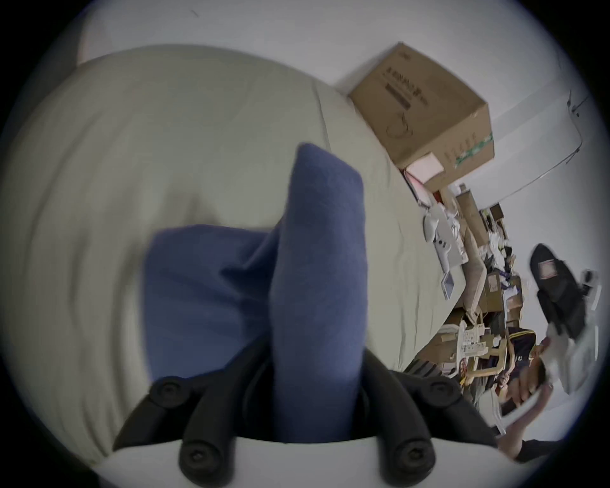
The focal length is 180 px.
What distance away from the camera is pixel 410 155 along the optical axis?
57.6cm

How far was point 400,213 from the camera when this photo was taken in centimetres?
45.7

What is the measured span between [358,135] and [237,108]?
42.0 cm

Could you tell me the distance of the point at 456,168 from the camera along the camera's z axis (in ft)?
2.12

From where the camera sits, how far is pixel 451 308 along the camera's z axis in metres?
0.48

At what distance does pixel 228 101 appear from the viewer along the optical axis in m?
0.27

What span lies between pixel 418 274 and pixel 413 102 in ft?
2.30

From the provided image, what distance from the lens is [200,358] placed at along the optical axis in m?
0.12

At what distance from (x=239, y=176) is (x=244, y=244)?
10.3 cm

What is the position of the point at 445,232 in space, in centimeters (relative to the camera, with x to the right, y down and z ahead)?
(54.9, -4.9, 56.9)

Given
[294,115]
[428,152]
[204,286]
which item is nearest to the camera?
[204,286]

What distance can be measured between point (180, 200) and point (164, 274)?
86mm

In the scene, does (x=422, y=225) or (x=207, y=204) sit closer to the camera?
(x=207, y=204)

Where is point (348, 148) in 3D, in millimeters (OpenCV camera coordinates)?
(114, -255, 427)

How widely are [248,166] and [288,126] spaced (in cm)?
16.9

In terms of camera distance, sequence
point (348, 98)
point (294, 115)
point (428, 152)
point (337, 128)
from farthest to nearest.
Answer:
point (348, 98) > point (428, 152) > point (337, 128) > point (294, 115)

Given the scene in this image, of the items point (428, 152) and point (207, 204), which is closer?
point (207, 204)

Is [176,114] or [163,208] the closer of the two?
[163,208]

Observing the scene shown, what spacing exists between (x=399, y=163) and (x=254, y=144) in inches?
24.03

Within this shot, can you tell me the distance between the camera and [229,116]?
0.831 feet

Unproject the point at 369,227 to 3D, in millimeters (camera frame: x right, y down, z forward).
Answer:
(123, -33, 335)

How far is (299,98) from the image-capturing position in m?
0.42

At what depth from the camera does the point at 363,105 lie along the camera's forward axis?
726mm
